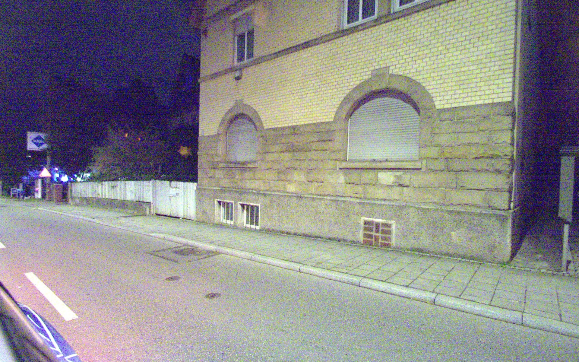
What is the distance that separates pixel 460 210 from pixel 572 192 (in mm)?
6895

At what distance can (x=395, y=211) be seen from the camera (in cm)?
613

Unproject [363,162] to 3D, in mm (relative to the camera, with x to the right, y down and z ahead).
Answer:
(1720, -370, 6616)

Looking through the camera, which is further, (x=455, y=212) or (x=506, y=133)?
(x=455, y=212)

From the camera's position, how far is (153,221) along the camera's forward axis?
455 inches

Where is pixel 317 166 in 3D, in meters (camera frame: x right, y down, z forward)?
(0.80, -0.33, 7.47)

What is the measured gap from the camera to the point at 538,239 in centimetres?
663

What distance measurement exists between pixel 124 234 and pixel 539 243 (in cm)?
1052

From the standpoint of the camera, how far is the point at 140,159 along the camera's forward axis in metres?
17.3

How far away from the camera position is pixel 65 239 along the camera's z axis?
8.28 m

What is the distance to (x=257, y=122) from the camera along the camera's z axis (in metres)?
8.91

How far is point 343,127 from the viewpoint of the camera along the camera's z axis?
275 inches

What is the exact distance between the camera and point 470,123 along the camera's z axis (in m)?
5.28

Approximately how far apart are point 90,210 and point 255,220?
12.2 m

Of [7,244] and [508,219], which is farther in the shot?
[7,244]

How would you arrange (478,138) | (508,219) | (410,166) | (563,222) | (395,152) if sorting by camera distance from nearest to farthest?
(508,219) < (478,138) < (410,166) < (395,152) < (563,222)

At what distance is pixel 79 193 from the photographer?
20326 mm

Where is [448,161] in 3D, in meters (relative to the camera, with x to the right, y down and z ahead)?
(3.01, -0.33, 5.54)

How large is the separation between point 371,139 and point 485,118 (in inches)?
86.2

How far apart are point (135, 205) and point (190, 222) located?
15.5 ft

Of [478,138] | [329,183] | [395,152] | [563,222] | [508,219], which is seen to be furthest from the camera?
[563,222]

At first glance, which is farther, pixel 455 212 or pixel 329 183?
pixel 329 183

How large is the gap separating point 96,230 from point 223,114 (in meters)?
5.70
